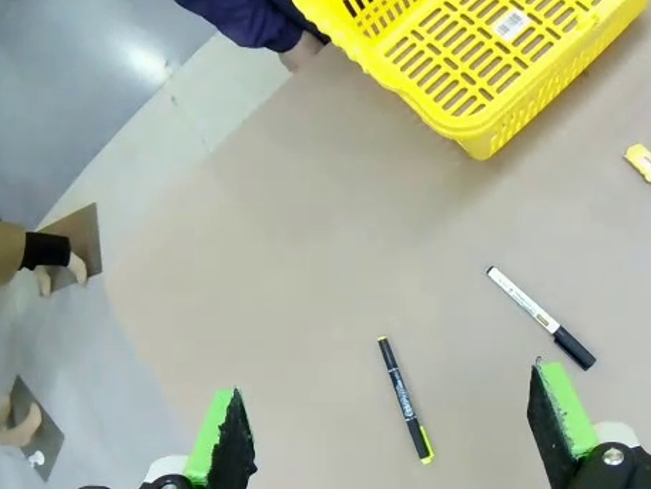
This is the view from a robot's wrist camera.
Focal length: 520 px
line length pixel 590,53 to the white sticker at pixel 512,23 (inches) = 5
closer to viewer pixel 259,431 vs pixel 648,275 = pixel 648,275
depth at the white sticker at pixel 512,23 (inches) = 20
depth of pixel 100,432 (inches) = 66
